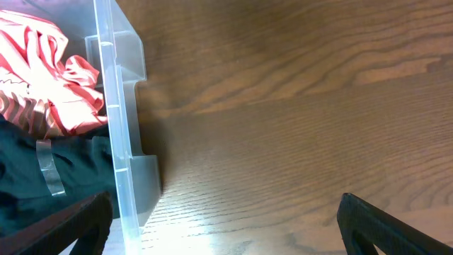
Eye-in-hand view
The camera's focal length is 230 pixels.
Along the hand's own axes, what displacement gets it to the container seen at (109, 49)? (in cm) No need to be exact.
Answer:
10 cm left, 5 cm up, 12 cm forward
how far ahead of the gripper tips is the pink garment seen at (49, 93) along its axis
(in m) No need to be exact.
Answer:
0.17 m
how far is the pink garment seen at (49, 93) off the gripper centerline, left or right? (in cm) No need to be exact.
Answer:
20 cm left
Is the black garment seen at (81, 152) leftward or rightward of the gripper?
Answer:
left
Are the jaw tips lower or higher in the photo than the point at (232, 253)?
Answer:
higher
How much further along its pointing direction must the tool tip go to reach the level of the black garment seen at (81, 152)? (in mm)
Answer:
129 mm
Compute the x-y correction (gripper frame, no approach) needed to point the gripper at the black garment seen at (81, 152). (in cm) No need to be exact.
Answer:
15 cm left, 5 cm down
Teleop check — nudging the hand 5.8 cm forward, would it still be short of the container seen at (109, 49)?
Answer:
yes
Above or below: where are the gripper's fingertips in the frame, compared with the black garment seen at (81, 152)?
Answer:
below
